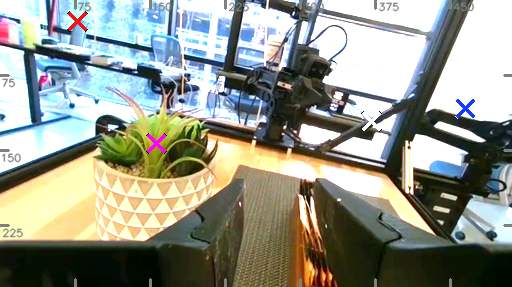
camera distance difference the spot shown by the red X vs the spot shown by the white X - 261 cm
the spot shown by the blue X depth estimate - 288 cm
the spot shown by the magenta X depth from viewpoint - 29 cm
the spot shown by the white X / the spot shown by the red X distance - 405 cm
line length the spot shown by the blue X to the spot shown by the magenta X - 360 cm
